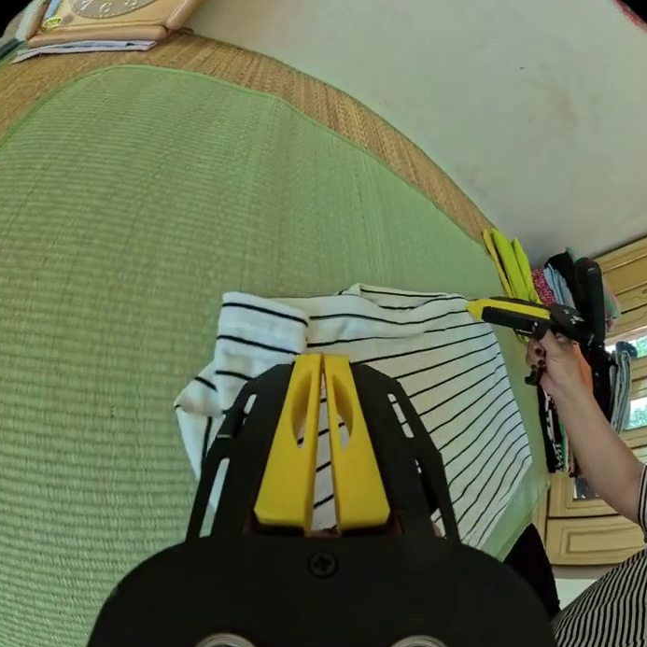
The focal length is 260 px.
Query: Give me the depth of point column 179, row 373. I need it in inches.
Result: 6.0 in
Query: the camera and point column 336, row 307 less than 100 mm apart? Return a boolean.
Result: false
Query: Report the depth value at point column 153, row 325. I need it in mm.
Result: 152 mm
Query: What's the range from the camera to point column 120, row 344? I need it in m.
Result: 0.135 m
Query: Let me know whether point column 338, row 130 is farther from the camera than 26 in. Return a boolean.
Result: false
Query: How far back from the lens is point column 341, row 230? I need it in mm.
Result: 294 mm
